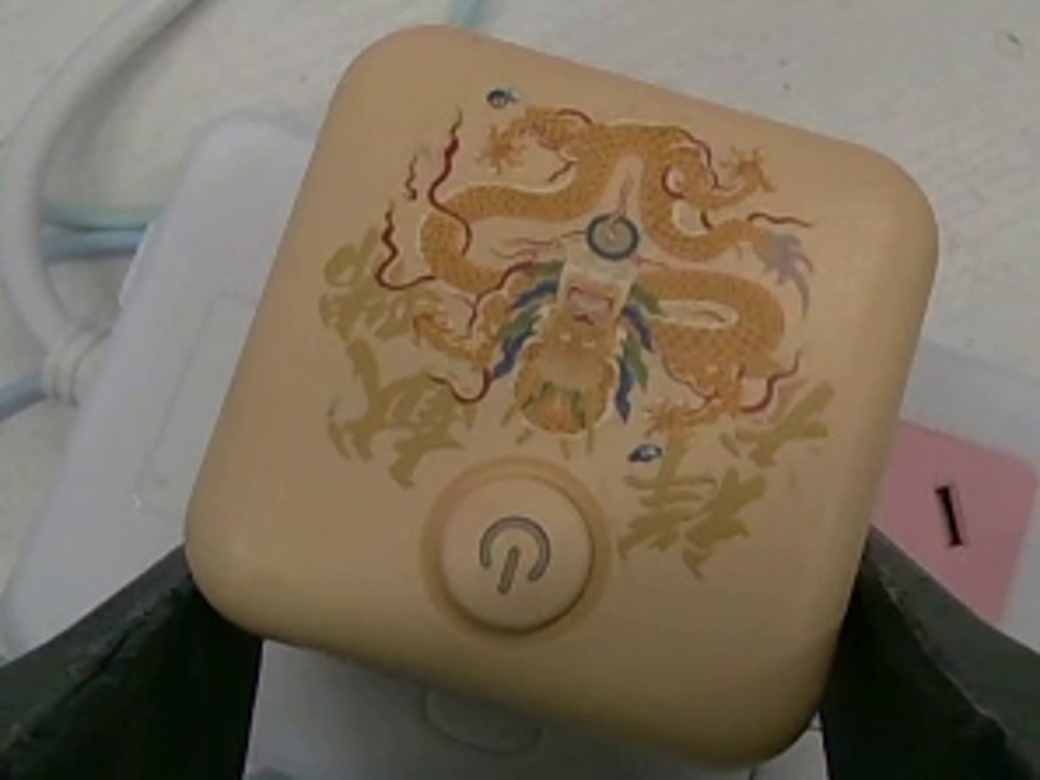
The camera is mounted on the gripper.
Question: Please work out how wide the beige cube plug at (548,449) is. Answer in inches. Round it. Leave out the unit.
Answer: 2

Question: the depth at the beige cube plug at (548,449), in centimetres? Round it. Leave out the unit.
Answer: 11

